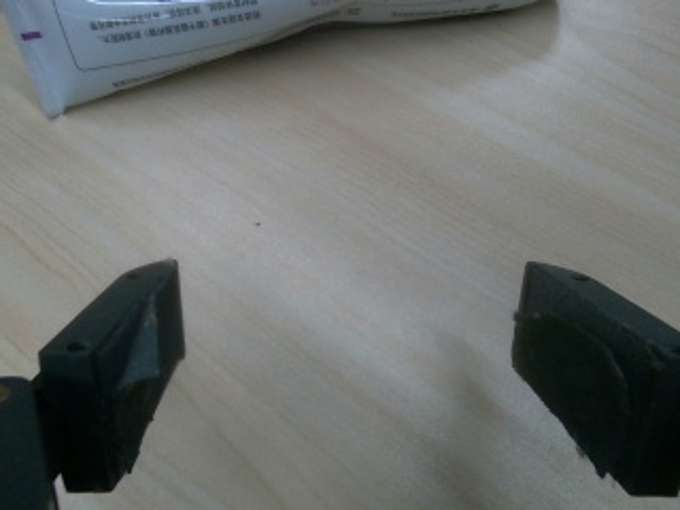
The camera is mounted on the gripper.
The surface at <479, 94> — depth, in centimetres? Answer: Somewhere near 16.4 cm.
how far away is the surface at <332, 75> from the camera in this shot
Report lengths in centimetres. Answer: Depth: 16.8 cm.
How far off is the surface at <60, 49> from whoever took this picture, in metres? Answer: Close to 0.142 m.
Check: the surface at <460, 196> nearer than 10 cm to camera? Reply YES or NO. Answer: NO
